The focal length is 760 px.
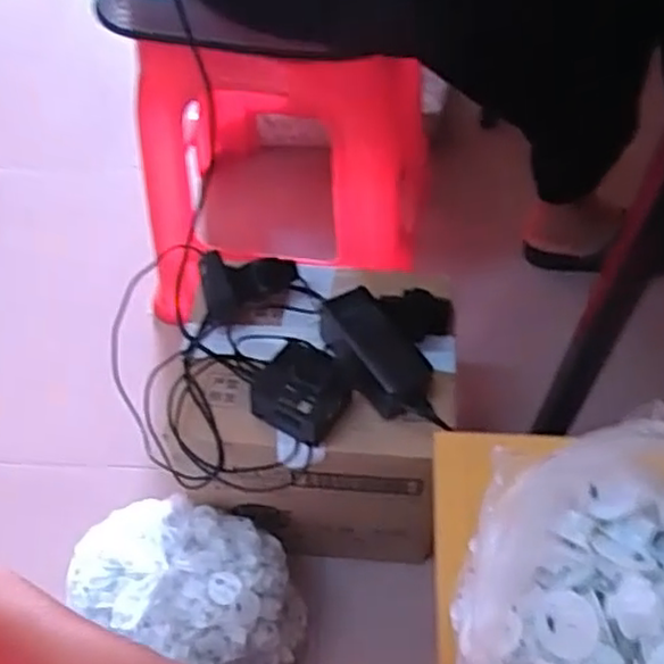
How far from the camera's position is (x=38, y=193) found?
1.462 metres

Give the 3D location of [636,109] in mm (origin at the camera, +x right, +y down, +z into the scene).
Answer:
(397, -286, 1026)

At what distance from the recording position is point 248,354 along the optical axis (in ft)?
2.488

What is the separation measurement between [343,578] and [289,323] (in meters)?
0.359

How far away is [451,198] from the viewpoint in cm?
134.4

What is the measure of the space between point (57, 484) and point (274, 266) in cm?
51.0

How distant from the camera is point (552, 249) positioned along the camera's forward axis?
124.9 centimetres

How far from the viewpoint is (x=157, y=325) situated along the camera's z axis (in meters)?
1.206

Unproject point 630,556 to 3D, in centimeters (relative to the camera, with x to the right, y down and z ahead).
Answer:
(15.5, 11.8, 38.9)

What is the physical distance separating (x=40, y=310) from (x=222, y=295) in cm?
85.3

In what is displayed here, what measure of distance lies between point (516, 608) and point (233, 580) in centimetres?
44.3

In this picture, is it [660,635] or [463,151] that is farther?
[463,151]

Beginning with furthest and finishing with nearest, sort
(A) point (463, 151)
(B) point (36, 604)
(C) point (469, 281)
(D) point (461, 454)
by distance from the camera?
1. (C) point (469, 281)
2. (A) point (463, 151)
3. (D) point (461, 454)
4. (B) point (36, 604)

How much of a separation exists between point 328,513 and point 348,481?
9.0 centimetres

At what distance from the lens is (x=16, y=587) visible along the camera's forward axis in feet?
1.115

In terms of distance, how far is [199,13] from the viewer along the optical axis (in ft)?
2.650

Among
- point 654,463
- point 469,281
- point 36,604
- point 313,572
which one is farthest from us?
point 469,281

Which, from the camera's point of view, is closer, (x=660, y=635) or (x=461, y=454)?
(x=660, y=635)

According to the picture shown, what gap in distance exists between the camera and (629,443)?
38.1cm

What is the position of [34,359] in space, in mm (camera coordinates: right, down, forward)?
(-608, 61, 1540)

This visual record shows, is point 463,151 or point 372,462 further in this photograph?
point 463,151

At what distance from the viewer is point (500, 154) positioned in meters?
1.210

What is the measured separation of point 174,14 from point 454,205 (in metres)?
0.663
